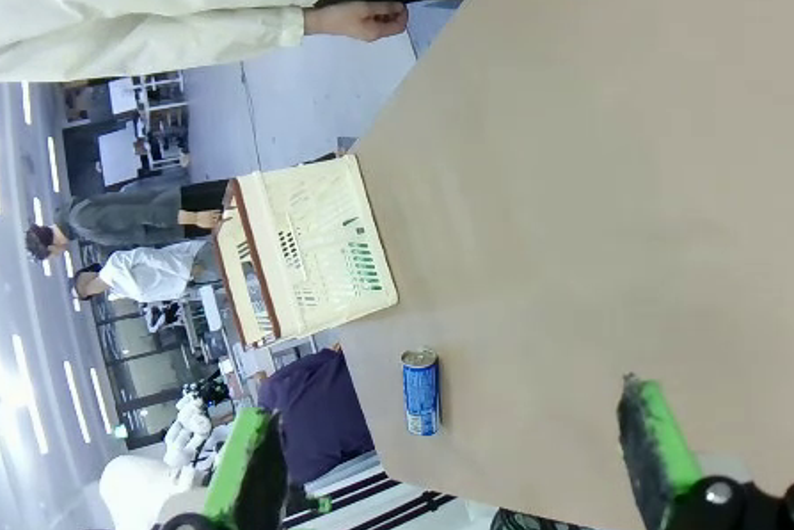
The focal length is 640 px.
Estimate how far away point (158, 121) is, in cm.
696.2
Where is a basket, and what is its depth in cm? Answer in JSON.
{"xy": [304, 262], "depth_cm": 95.4}
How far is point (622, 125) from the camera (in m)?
0.52
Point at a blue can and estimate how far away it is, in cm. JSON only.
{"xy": [421, 365], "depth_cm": 90.7}
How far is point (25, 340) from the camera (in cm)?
458.9
